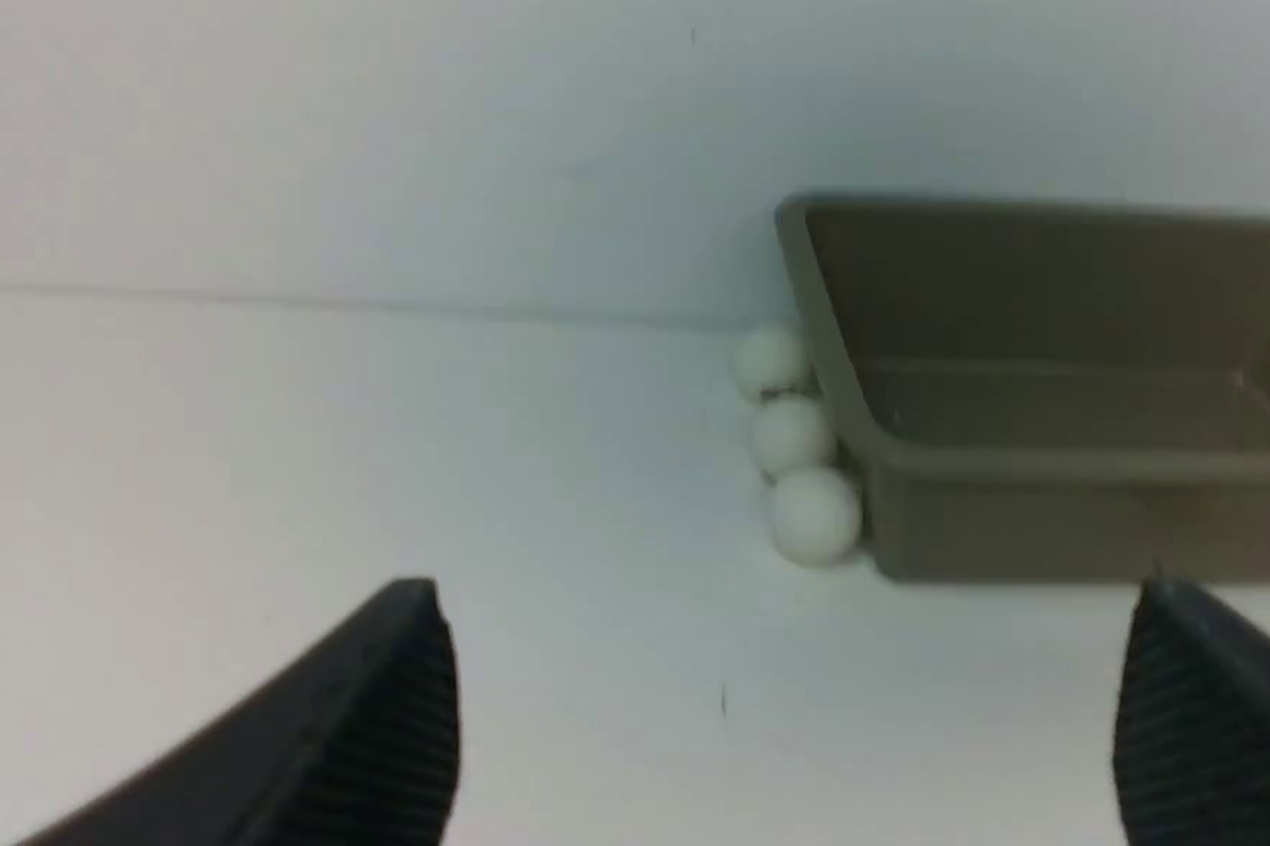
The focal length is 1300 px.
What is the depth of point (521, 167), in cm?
62.5
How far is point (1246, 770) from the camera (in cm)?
9.3
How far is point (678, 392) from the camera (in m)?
0.633
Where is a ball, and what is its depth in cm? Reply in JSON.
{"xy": [813, 512], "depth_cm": 51.9}
